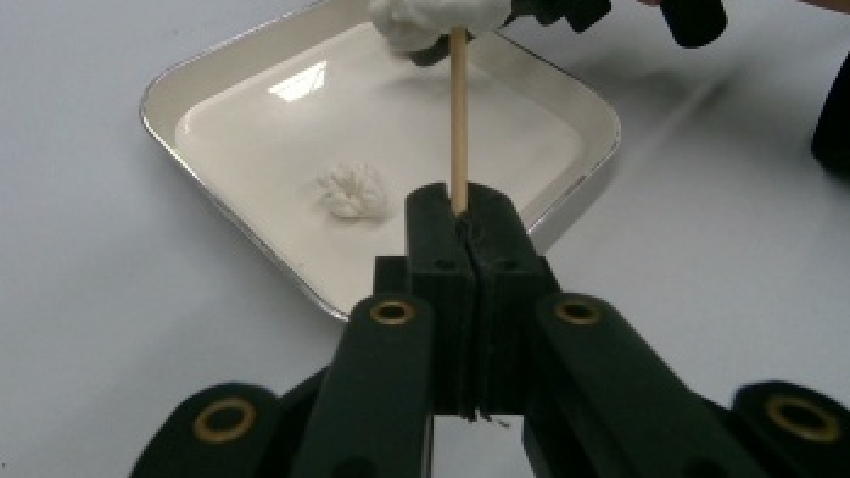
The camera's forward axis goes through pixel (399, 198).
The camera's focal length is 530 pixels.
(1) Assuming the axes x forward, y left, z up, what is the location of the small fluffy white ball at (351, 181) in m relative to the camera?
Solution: (0.187, 0.017, 0.006)
